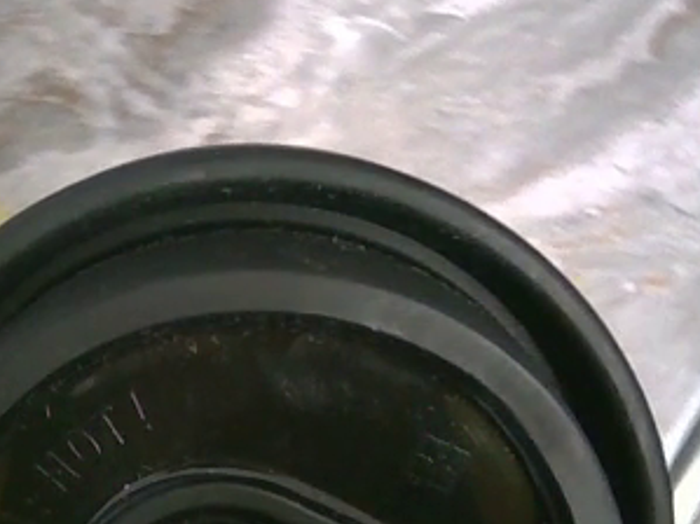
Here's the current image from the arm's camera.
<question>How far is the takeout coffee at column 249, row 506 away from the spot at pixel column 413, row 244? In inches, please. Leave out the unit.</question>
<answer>1.2</answer>
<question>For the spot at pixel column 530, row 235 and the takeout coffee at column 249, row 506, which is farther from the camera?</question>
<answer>spot at pixel column 530, row 235</answer>
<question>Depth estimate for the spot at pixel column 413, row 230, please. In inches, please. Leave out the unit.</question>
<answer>3.6</answer>
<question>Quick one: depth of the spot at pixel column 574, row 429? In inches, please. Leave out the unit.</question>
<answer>3.2</answer>
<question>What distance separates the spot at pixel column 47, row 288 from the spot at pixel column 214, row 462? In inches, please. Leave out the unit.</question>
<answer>0.9</answer>
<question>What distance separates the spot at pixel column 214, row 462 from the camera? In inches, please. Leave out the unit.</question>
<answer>3.2</answer>
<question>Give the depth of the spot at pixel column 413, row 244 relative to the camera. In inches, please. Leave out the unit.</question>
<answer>3.6</answer>
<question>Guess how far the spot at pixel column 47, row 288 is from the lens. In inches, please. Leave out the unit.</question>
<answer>3.3</answer>
